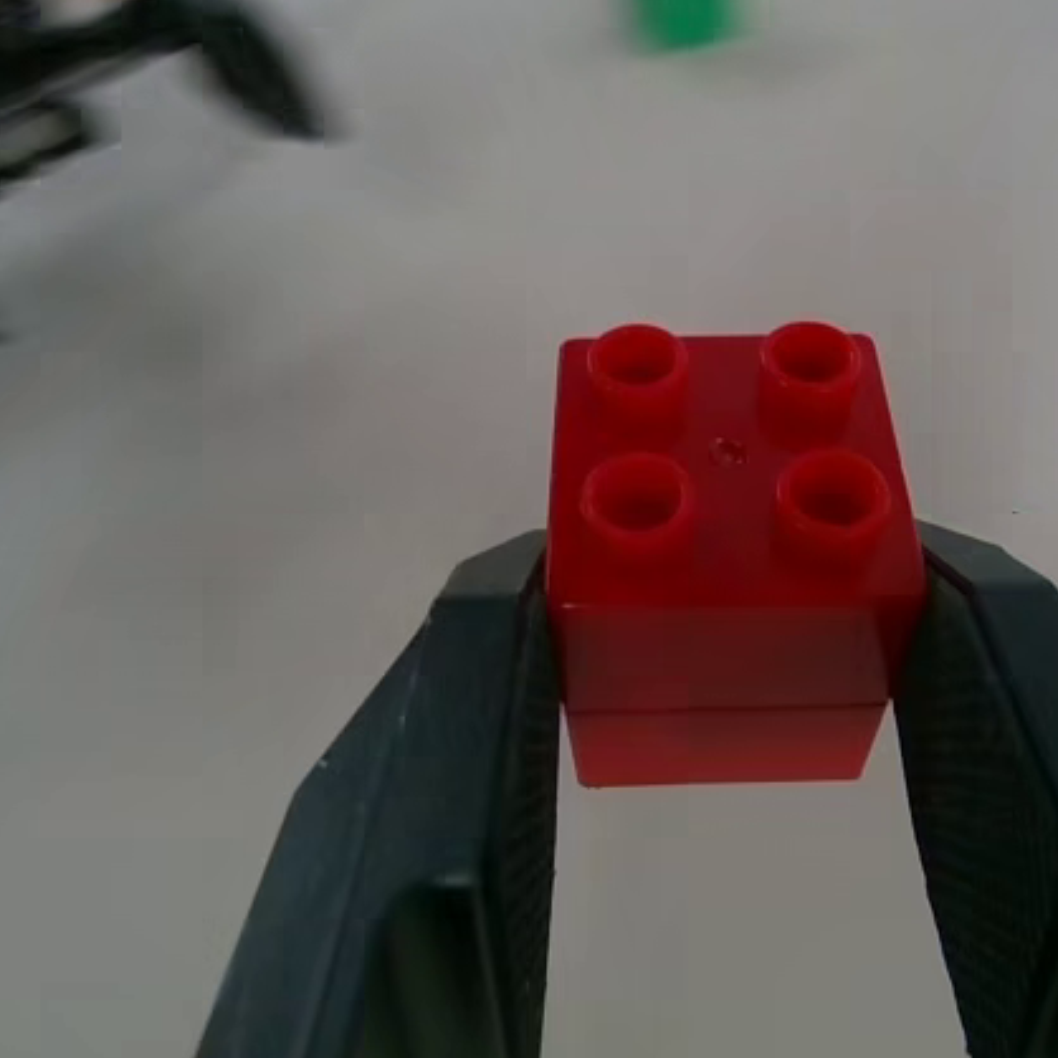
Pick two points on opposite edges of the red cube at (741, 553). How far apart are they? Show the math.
Actual size ≈ 3.1 cm
Endpoints: (547, 556), (919, 551)
Size in the image = √((919 − 547)² + (556 − 551)²) = 372 px
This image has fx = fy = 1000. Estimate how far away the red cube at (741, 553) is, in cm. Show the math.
Depth = focal length × actual size / size in the image = 1000 × 3.1 / 372 = 8.3 cm
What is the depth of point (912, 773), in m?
0.09
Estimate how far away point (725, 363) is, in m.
0.10
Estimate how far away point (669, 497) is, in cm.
8.4
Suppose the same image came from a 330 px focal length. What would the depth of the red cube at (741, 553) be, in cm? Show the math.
Depth = focal length × actual size / size in the image = 330 × 3.1 / 372 = 2.8 cm
